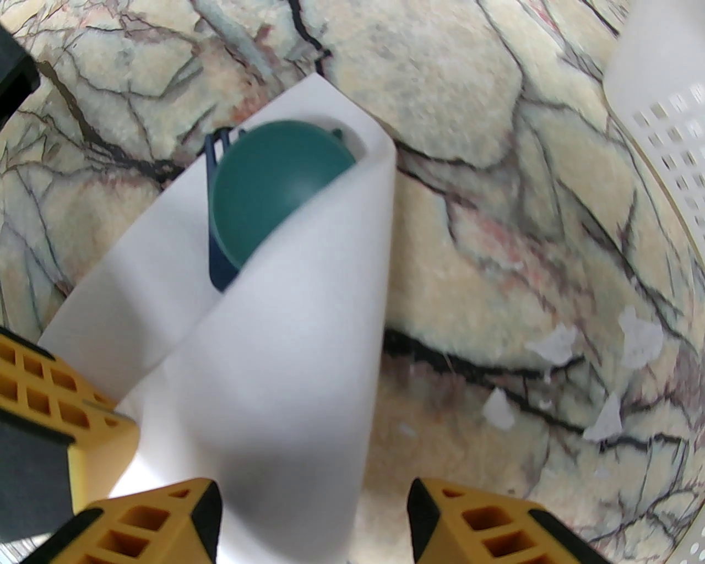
Along the tool axis, the fork near [213, 258] sits beyond the tool tip by 42mm.
Aiming the tool tip at the fork near [213, 258] without moving forward requires 34mm to the left and 42mm up.
The spoon near [275, 182] is at a depth of 98mm.
Measured left/right from the fingertips, the spoon near [275, 182] sits 14mm to the left.
To bring the jaws onto the spoon near [275, 182] vertically in the wrist view, the gripper should travel 65mm up.
